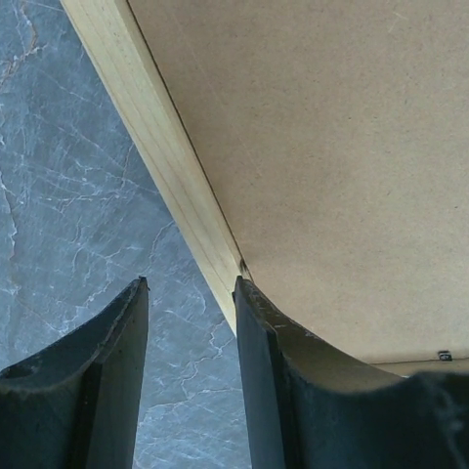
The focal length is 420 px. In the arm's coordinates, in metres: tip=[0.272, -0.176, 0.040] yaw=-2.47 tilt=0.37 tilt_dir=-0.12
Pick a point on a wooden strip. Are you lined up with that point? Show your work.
Wooden strip: pixel (103, 19)
Spot straight below the gripper: (203, 259)
Offset right in the image ~ -0.029 m
Offset up in the image ~ 0.082 m
Image right, in the arm's axes = (cos(yaw), sin(yaw)) = (cos(-2.47), sin(-2.47)) = (-0.783, -0.622)
Image up, in the arm's axes = (-sin(yaw), cos(yaw)) = (0.622, -0.783)
Move = offset right * image right + offset up * image up = -0.029 * (-0.783, -0.622) + 0.082 * (0.622, -0.783) = (0.074, -0.046) m
New position = tip + move = (0.272, -0.176) + (0.074, -0.046) = (0.346, -0.222) m
Distance to move = sqrt(0.074**2 + (-0.046)**2) = 0.087 m
Lined up (within 0.02 m)? 0.087 >= 0.02, so no
